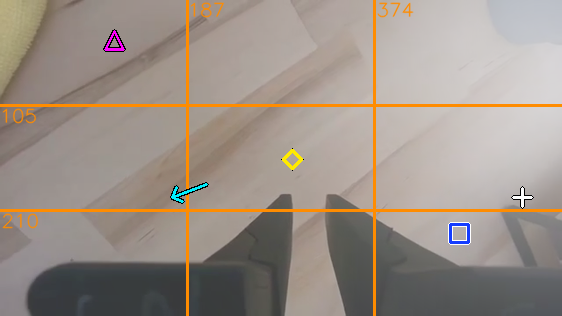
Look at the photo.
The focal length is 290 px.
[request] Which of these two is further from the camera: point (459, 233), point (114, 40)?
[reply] point (459, 233)
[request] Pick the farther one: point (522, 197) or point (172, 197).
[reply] point (522, 197)
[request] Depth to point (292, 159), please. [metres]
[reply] approx. 0.188 meters
